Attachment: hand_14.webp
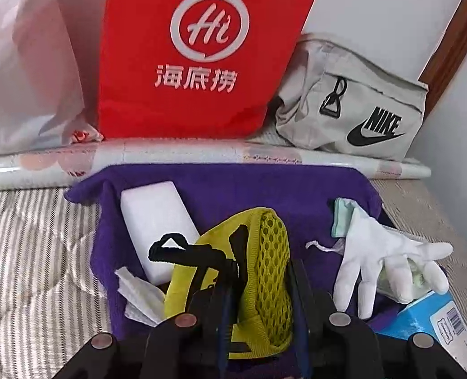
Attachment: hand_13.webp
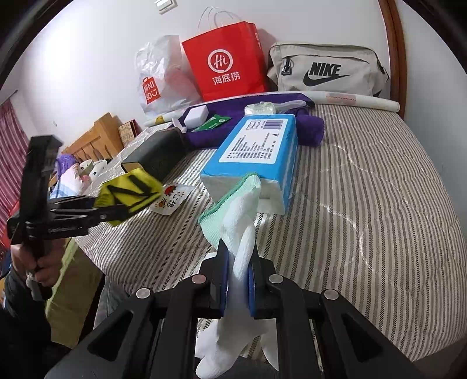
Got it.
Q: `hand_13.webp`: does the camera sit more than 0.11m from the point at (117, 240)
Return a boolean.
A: true
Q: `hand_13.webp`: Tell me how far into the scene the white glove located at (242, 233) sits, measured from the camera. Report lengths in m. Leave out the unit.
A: 0.112
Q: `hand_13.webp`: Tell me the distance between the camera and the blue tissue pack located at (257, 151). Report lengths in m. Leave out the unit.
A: 0.192
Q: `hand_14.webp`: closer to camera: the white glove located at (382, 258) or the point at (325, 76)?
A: white glove located at (382, 258)
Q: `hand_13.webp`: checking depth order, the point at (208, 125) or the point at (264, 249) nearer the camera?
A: point at (264, 249)
